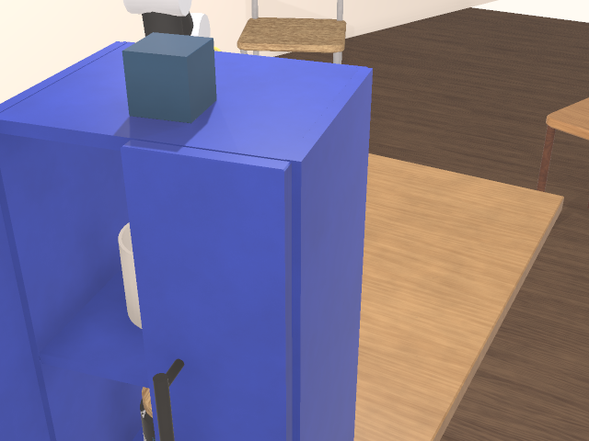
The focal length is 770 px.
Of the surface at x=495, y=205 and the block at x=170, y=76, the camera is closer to the block at x=170, y=76.
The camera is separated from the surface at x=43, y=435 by 698 millimeters.
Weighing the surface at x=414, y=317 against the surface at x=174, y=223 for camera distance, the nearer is the surface at x=174, y=223.
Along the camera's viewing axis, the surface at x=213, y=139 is 524 millimeters out.
